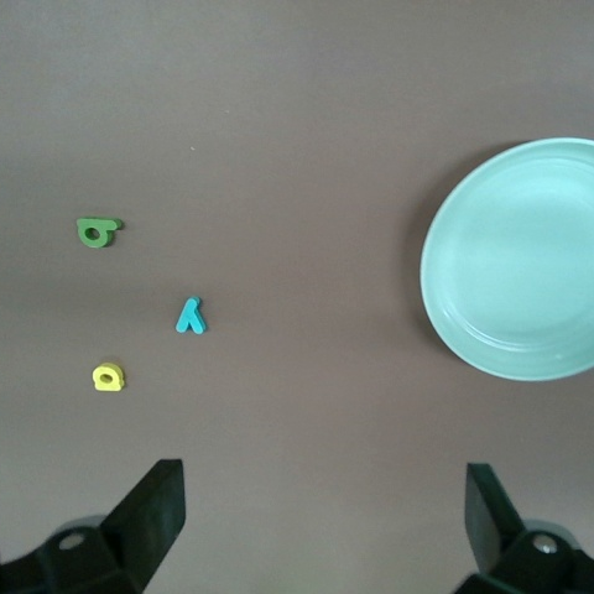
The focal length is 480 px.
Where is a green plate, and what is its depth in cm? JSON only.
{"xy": [548, 260], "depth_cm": 39.5}
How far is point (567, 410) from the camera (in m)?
0.453
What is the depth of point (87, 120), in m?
0.361
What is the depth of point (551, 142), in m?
0.338
